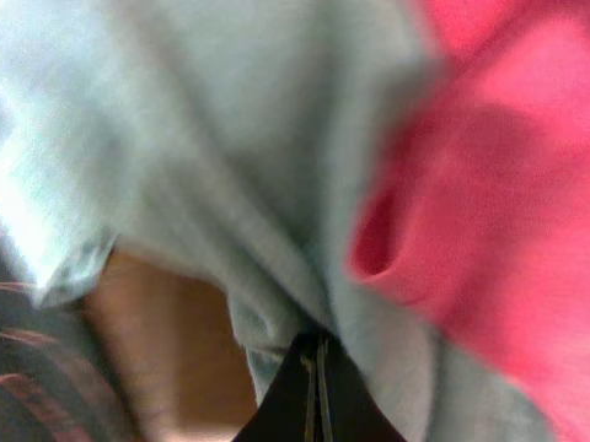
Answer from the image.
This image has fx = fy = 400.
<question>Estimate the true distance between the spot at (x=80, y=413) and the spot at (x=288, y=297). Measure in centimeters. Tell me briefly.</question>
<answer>My estimate is 6.0 centimetres.</answer>
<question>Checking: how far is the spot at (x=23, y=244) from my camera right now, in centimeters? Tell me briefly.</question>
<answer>10.1 centimetres from the camera.</answer>
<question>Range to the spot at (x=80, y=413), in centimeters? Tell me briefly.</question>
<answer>It's about 10.1 centimetres away.</answer>
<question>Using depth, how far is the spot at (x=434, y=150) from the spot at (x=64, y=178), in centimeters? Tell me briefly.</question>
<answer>9.0 centimetres or so.</answer>
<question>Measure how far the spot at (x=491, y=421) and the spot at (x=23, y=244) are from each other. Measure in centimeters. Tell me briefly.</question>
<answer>Estimated: 12.3 centimetres.</answer>
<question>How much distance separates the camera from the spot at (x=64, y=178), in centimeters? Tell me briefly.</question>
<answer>Somewhere near 10.0 centimetres.</answer>
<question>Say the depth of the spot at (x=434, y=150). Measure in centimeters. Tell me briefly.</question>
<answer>The spot at (x=434, y=150) sits about 9.2 centimetres away.</answer>
